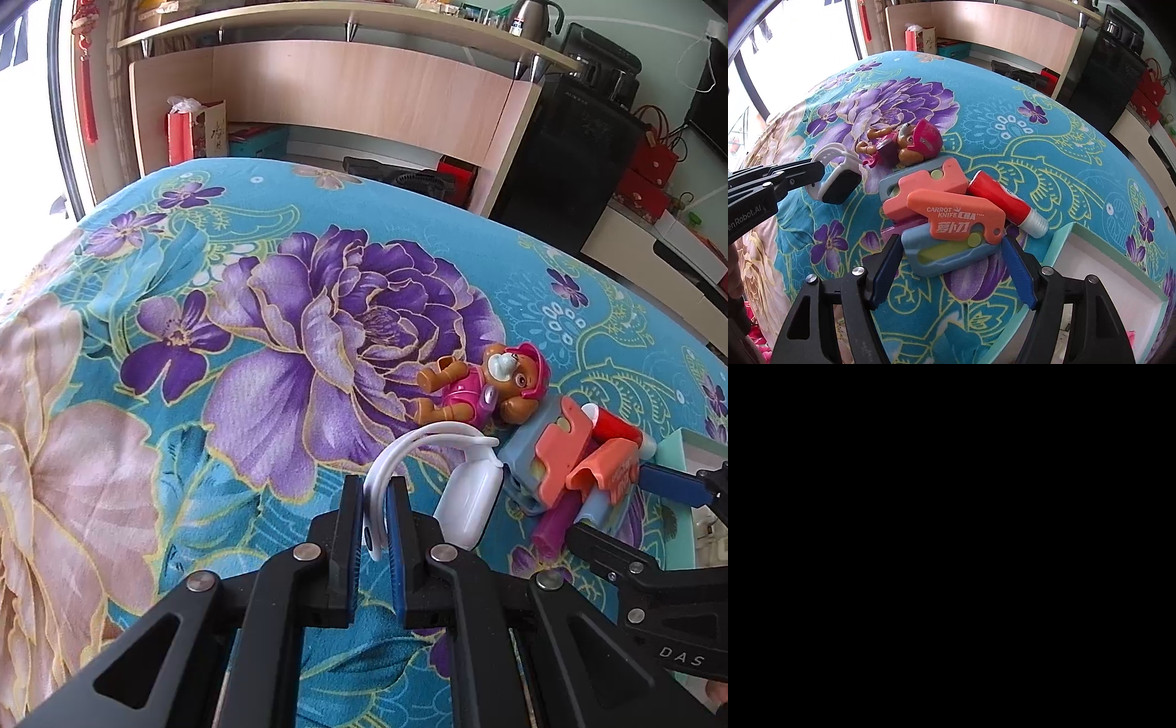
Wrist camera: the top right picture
Next, the distance between the pink cap at pixel (928, 139) and the orange carrot knife at pixel (957, 217). Use inches. Answer: 2.8
What's the distance from my viewpoint to the red toy flashlight at pixel (1004, 201), in inches? Answer: 5.0
how far behind the watch at pixel (836, 178), depth-wise, is the pink cap at pixel (928, 139), in inches? Answer: 1.1
Are the camera and the blue toy knife at pixel (943, 257) separated by more than 10 inches? Reply YES or NO. Answer: NO
which one is more distant point (988, 261) or point (1014, 146) Answer: point (1014, 146)
